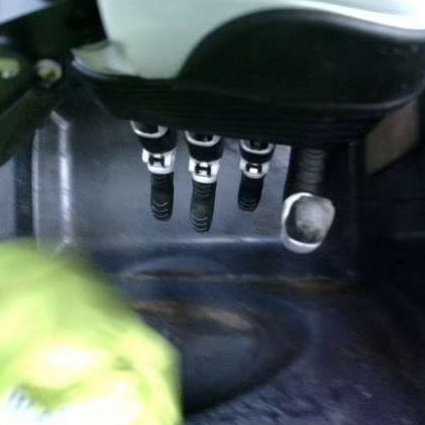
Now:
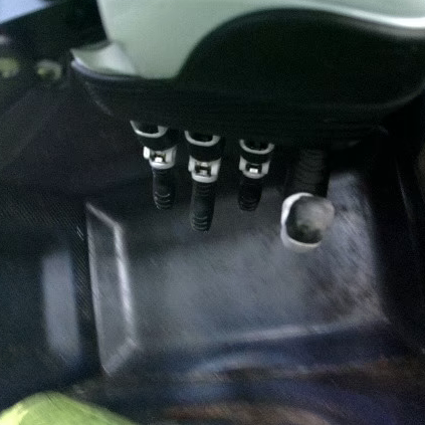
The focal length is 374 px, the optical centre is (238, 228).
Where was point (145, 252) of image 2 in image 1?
[90, 154]
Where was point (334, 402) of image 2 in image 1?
[255, 303]
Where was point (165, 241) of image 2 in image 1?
[111, 142]
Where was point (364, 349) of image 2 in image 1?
[292, 265]
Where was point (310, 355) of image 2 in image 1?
[240, 265]
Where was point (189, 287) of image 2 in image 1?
[130, 189]
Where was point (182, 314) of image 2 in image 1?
[120, 216]
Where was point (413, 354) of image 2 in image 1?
[339, 274]
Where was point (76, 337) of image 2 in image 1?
[13, 230]
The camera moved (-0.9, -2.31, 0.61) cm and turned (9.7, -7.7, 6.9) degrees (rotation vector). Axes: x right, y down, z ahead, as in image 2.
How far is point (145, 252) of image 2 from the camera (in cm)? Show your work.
Match in image 1: (90, 154)
Lens distortion: too large to triangulate
Depth by eye ~ 36.4 cm
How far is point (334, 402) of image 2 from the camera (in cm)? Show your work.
Match in image 1: (255, 303)
Lens distortion: too large to triangulate
Depth by eye ~ 20.2 cm
